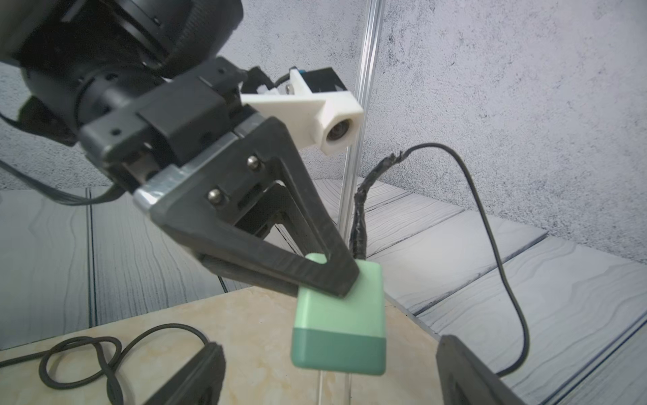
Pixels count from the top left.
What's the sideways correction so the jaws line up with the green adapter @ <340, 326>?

right: 0.8 cm

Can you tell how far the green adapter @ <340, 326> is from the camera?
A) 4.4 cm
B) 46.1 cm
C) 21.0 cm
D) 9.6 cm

D) 9.6 cm

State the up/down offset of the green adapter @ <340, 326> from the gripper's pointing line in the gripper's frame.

up: 0.6 cm

